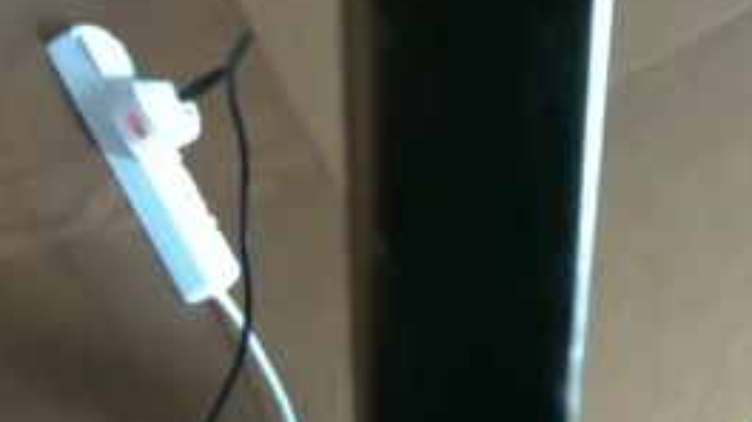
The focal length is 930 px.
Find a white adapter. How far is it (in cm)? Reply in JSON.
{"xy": [141, 118], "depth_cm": 61.0}
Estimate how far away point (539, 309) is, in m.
0.05
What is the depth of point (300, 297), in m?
0.83
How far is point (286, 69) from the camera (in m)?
1.06
